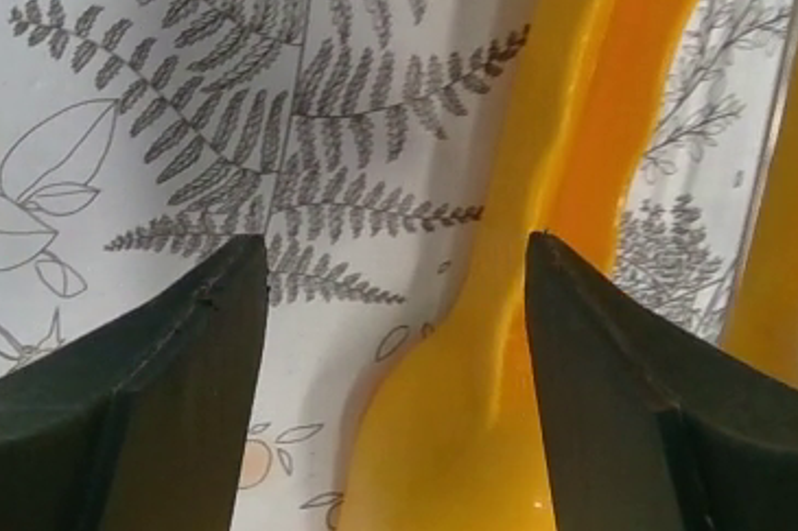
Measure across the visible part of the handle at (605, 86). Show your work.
Actual span: about 2.6 cm
Endpoints: (520, 59), (658, 104)
Apparent span = sqrt((658 - 520)^2 + (104 - 59)^2) = 145 px
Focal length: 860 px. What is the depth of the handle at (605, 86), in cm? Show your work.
Depth = focal length * actual span / apparent span = 860 * 2.6 / 145 = 15.4 cm
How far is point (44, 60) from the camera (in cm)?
14.5
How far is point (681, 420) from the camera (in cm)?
7.1
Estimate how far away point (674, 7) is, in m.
0.15
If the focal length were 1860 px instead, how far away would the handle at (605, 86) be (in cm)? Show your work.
Depth = focal length * actual span / apparent span = 1860 * 2.6 / 145 = 33.4 cm
